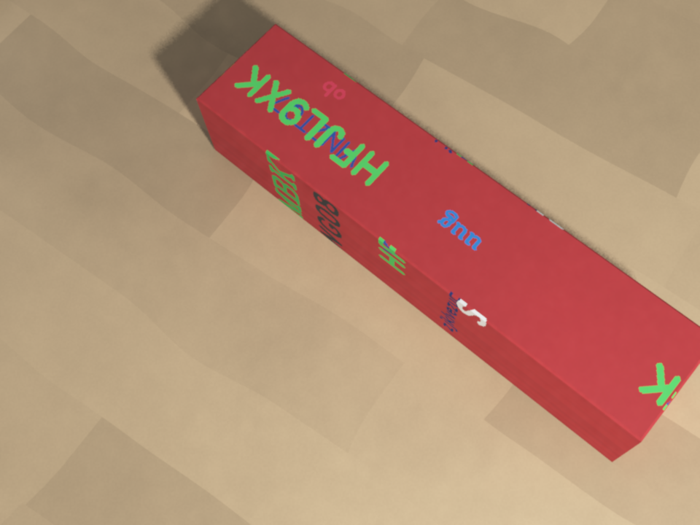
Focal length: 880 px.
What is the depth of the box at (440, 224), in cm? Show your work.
True span ≈ 18.4 cm
Endpoints: (234, 62), (668, 404)
Span in the image = sqrt((668 - 234)^2 + (404 - 62)^2) = 553 px
Depth = focal length * true span / span in the image = 880 * 18.4 / 553 = 29.3 cm
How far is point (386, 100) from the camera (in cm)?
34.9
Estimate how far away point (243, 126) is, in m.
0.303
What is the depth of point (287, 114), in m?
0.304
